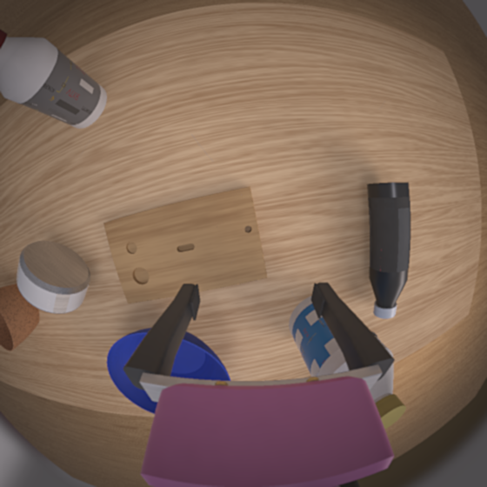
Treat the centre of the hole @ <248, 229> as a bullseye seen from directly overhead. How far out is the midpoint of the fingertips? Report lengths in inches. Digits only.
1.4
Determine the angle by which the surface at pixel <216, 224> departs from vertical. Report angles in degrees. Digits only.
90
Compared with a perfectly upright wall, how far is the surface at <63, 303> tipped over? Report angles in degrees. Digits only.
31
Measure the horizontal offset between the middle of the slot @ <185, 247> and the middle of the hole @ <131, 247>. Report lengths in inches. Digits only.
2.3
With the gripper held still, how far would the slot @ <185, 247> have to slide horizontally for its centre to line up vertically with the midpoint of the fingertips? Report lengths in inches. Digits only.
2.5
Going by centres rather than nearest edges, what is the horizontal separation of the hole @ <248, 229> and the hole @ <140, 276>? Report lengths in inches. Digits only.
4.8
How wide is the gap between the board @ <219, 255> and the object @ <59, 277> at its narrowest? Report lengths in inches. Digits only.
1.3
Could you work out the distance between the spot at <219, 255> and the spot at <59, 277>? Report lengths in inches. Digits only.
6.4
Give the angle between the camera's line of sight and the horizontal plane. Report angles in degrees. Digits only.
79
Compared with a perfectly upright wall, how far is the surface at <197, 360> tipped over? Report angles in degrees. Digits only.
90
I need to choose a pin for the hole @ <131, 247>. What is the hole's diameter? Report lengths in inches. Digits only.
0.5
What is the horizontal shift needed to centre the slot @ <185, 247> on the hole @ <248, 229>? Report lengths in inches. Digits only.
2.5
